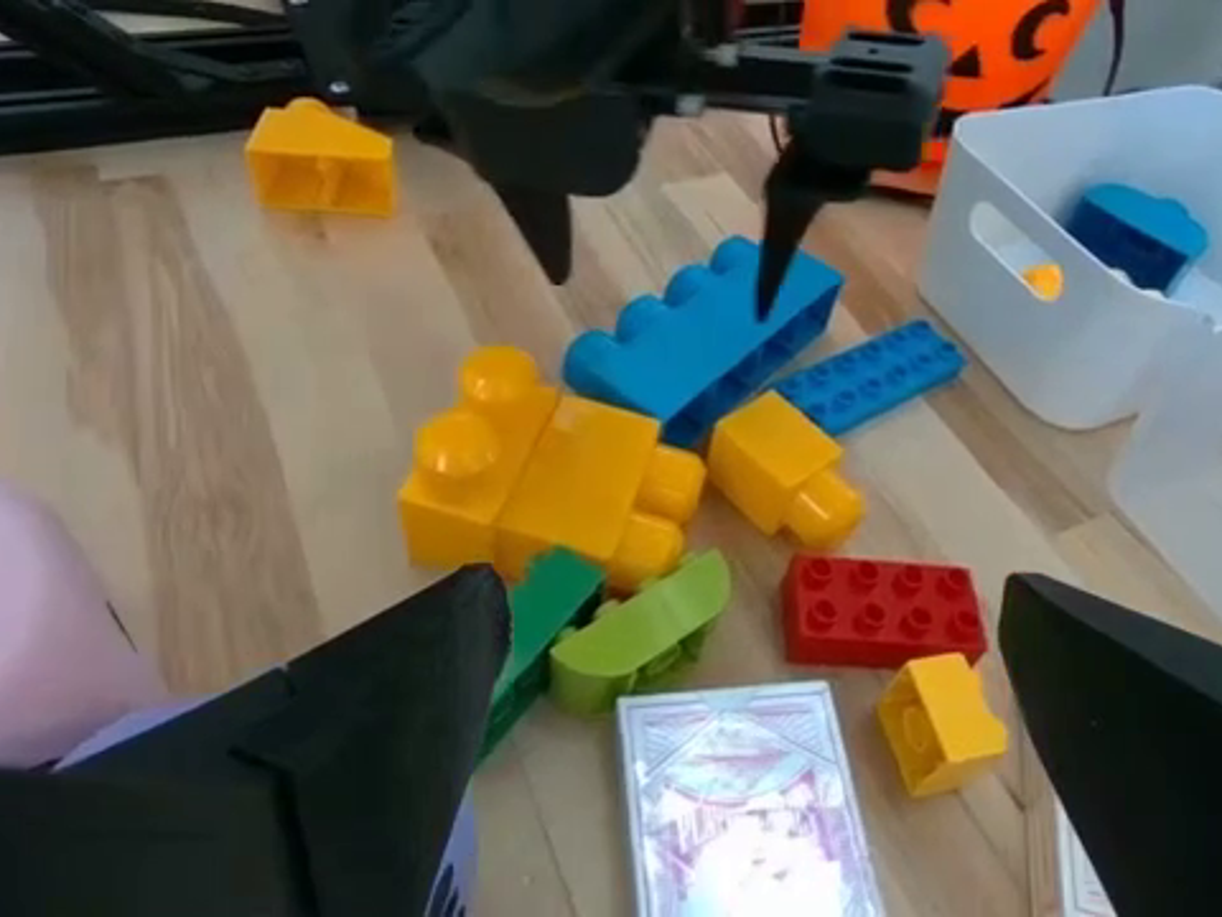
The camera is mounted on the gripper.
Planning a pinch grasp on the red block at [877, 612]: how wide is it (centimetres)?
Answer:
3.4 centimetres
Measure the red block at [877, 612] for me, longest side. I need it in centimetres.
Answer:
6.5 centimetres
